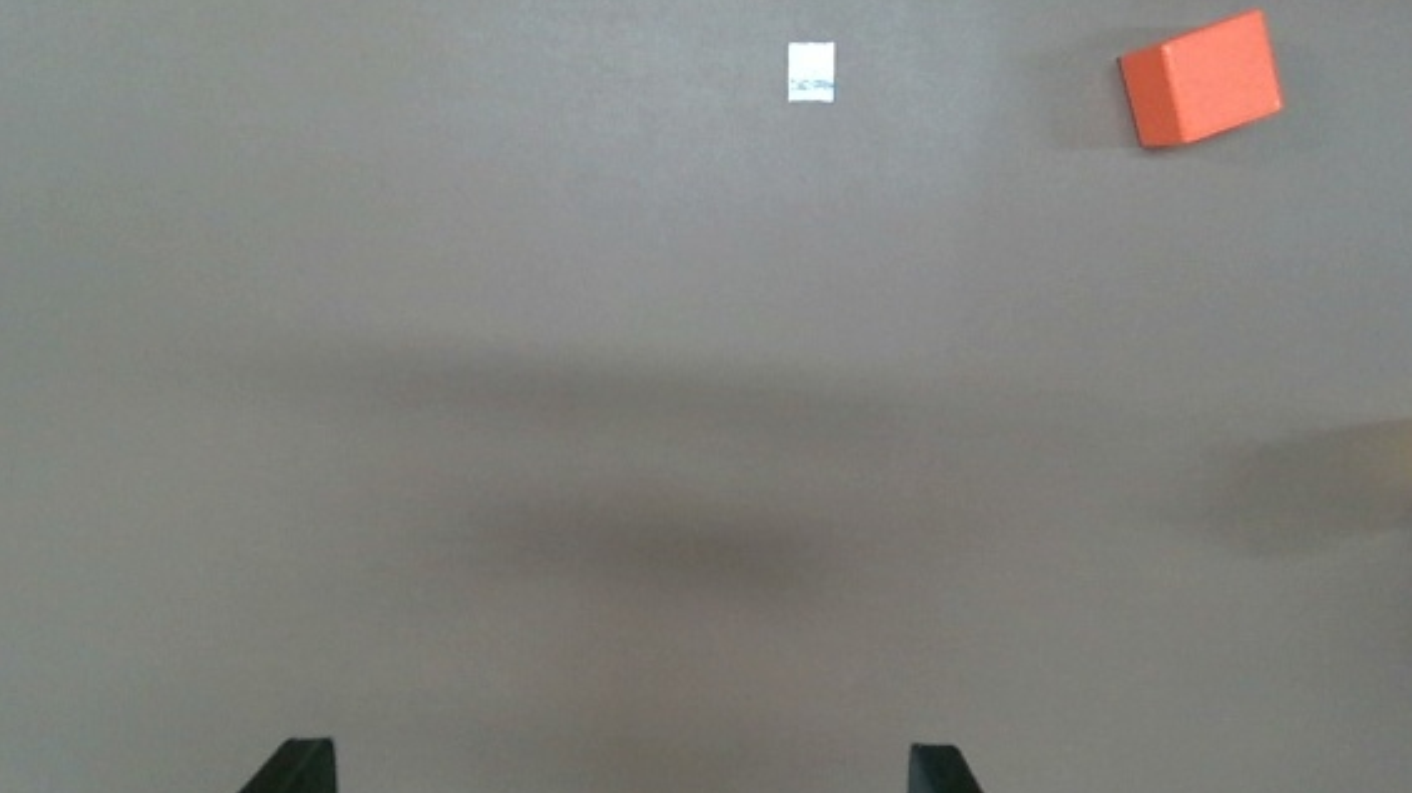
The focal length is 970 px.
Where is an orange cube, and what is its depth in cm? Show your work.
Pixel: (1197, 86)
Opposite edges: (1186, 34), (1220, 131)
Size in the image = sqrt((1220 - 1186)**2 + (131 - 34)**2) = 103 px
Real size ~ 5.0 cm
Distance from the camera = focal length * real size / size in the image = 970 * 5.0 / 103 = 47.1 cm
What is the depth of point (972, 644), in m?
0.581
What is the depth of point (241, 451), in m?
0.558
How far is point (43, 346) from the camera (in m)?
0.544
